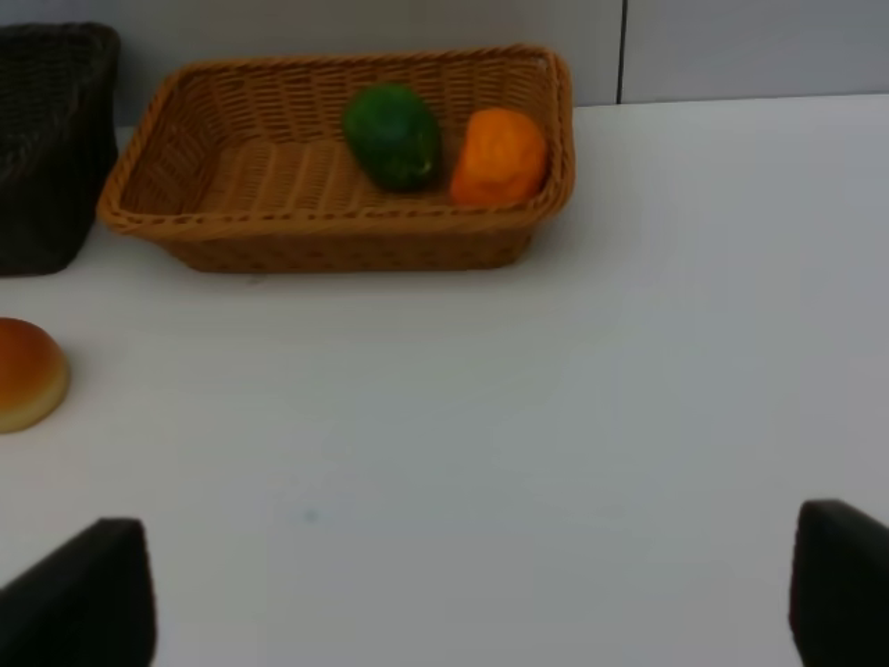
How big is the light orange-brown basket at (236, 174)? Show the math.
Actual size ≈ 28.9 cm
Edge pixels: (109, 176), (573, 153)
Size in the image = √((573 - 109)² + (176 - 153)²) = 465 px
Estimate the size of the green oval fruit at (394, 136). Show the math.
Actual size ≈ 7.5 cm
Edge pixels: (364, 91), (426, 183)
Size in the image = √((426 - 364)² + (183 - 91)²) = 111 px
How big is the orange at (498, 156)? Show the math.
Actual size ≈ 6.2 cm
Edge pixels: (498, 109), (498, 204)
Size in the image = 204 - 109 = 95 px
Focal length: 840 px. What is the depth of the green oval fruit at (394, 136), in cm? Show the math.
Depth = focal length · actual size / size in the image = 840 · 7.5 / 111 = 56.8 cm
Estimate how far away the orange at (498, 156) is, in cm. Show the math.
Depth = focal length · actual size / size in the image = 840 · 6.2 / 95 = 54.8 cm
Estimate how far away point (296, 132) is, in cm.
66.0
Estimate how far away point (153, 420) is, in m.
0.493
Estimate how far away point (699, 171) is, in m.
0.609
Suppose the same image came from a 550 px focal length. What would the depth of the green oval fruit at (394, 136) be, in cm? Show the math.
Depth = focal length · actual size / size in the image = 550 · 7.5 / 111 = 37.2 cm
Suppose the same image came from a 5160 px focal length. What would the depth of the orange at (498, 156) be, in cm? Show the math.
Depth = focal length · actual size / size in the image = 5160 · 6.2 / 95 = 336.8 cm
